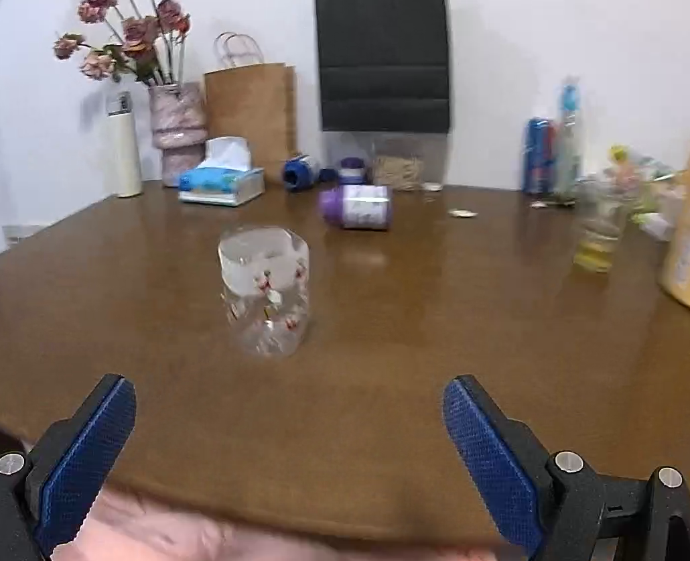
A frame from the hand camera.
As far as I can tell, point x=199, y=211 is 70.6 centimetres from the camera.
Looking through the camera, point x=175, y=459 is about 23.8 centimetres away.
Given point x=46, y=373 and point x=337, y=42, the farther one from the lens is point x=337, y=42.
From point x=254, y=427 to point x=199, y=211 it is 53.1 centimetres.
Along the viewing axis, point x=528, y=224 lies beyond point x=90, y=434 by 59.7 centimetres.
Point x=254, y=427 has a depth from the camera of 27.1 centimetres.
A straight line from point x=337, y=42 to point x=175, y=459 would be 72.8 centimetres long.
